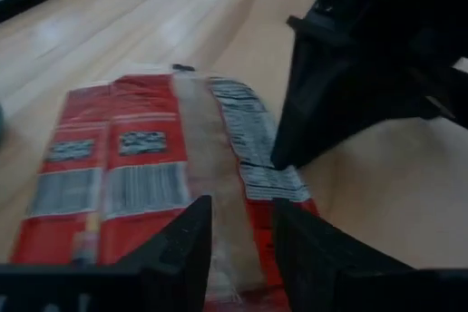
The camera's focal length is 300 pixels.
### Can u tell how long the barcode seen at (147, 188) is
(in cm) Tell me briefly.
4.1 centimeters.

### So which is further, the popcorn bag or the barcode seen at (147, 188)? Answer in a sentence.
The popcorn bag is farther.

